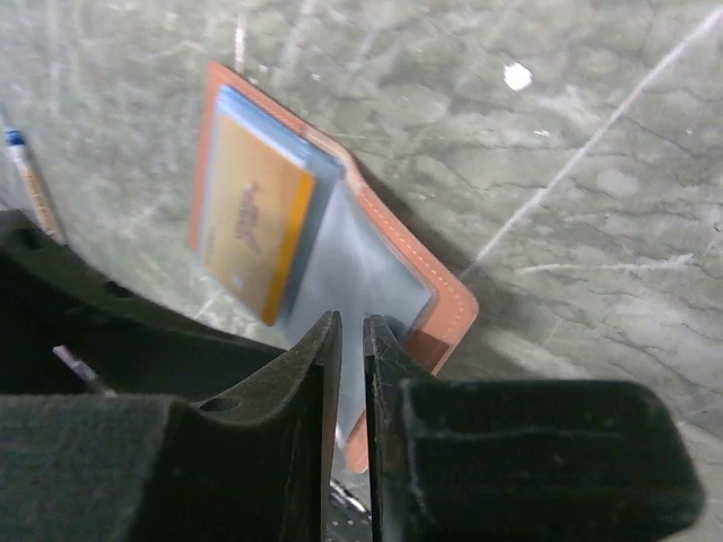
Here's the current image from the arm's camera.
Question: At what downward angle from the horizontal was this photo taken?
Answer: 46 degrees

